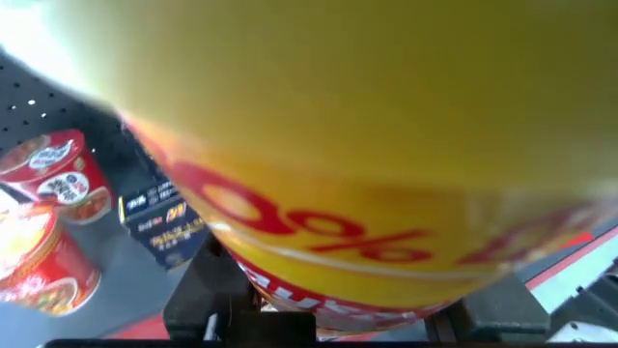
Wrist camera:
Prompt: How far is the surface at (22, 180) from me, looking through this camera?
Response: ~34 cm.

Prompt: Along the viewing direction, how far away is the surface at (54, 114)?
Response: ~42 cm.

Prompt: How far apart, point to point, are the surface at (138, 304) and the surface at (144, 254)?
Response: ~6 cm.

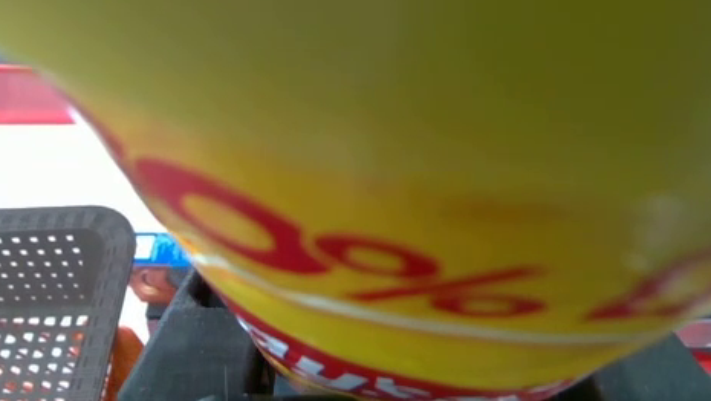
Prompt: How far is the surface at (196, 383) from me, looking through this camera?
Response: ~7 cm.

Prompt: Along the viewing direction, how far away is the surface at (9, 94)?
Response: ~31 cm.

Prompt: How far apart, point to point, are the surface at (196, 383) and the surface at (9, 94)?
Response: ~32 cm.

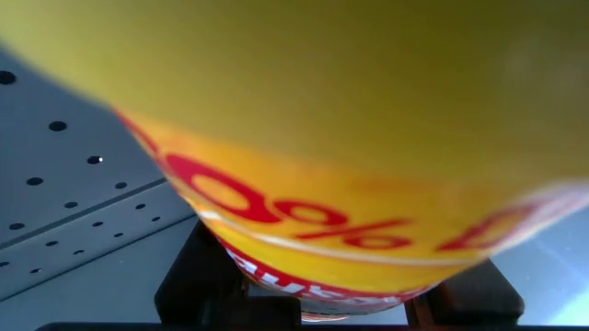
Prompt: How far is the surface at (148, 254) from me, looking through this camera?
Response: ~20 cm.

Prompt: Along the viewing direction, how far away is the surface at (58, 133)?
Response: ~11 cm.

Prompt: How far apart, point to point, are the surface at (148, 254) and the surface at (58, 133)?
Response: ~11 cm.

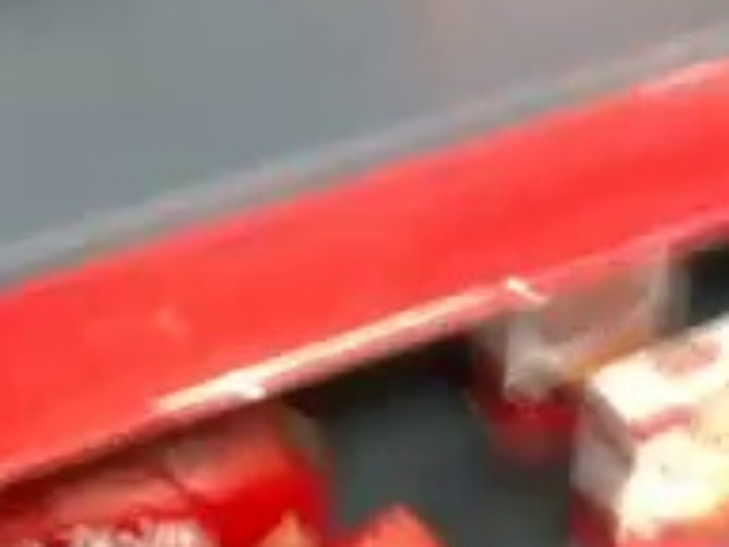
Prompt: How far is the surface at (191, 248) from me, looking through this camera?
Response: ~28 cm.

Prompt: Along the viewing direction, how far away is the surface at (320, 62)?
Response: ~31 cm.

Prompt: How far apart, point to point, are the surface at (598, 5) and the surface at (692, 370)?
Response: ~30 cm.

